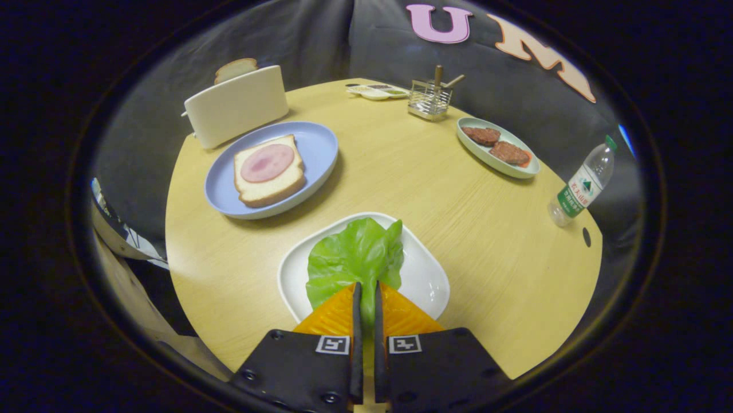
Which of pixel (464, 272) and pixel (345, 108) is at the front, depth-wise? Pixel (464, 272), it seems.
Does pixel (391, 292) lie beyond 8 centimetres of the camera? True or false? True.
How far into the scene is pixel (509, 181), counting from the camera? Approximately 26.9 centimetres.
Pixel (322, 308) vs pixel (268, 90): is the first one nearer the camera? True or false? True.
